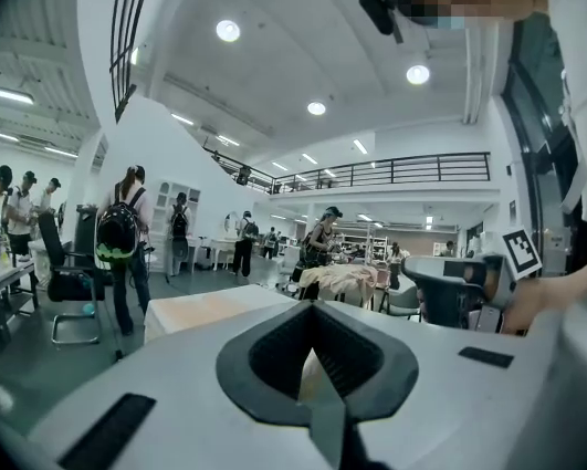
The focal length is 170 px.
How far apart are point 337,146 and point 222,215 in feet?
18.301

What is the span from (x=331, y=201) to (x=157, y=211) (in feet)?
15.135

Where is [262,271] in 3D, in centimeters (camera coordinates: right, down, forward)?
(-86.2, 101.8, 461.6)

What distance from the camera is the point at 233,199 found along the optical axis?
4530 millimetres

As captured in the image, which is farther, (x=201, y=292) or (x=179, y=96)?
(x=179, y=96)

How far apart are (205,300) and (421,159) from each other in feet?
17.200

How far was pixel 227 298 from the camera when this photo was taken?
2.968 ft

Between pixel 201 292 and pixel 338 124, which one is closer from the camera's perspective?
pixel 201 292

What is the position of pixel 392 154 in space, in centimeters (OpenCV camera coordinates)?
(287.9, -233.1, 402.7)

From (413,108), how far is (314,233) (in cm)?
490.2

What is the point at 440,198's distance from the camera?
296.9 cm

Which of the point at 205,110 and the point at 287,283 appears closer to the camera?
the point at 287,283

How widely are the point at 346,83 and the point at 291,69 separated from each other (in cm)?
172.9

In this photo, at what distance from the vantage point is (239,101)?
519.1 centimetres

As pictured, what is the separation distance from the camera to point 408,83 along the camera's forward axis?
2992mm

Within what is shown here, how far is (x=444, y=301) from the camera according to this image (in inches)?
6.16

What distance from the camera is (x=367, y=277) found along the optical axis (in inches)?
75.46

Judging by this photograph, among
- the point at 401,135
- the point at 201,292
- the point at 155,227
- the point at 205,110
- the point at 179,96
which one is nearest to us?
the point at 201,292

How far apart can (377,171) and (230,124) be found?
6.709 metres

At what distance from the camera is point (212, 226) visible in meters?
4.082

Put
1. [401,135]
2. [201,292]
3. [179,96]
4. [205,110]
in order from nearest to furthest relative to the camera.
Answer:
[201,292] < [401,135] < [179,96] < [205,110]

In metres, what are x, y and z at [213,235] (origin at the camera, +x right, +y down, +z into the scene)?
(-2.054, 0.020, 4.146)

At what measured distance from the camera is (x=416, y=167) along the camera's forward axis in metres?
3.585
